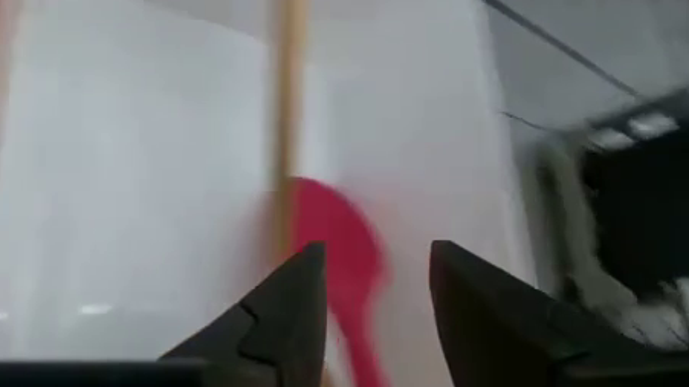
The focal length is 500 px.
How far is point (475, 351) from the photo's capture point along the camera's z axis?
0.271 ft

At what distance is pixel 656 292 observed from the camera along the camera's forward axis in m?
1.923

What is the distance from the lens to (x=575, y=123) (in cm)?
251.6

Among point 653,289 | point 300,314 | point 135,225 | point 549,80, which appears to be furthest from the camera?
point 549,80

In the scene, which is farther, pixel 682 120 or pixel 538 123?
pixel 538 123

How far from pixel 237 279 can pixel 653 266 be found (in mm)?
2025

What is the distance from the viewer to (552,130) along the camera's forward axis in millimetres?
2315

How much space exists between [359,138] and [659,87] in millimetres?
4164

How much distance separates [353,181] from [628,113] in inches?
96.10

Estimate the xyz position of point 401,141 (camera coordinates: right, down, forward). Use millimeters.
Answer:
(21, -20, 187)

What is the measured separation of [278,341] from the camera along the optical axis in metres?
0.063

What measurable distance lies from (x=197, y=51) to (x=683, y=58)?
15.023 feet

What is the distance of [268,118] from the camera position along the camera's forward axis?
0.654 feet

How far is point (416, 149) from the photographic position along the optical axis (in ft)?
0.594

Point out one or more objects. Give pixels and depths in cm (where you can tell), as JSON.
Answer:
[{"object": "red spoon", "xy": [350, 265], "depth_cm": 18.9}, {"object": "wooden-handled spoon", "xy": [289, 66]}]

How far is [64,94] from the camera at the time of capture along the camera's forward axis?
0.150m

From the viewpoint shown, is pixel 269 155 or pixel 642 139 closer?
pixel 269 155

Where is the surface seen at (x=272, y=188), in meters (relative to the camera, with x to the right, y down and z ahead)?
(-0.028, -0.002, 0.191)
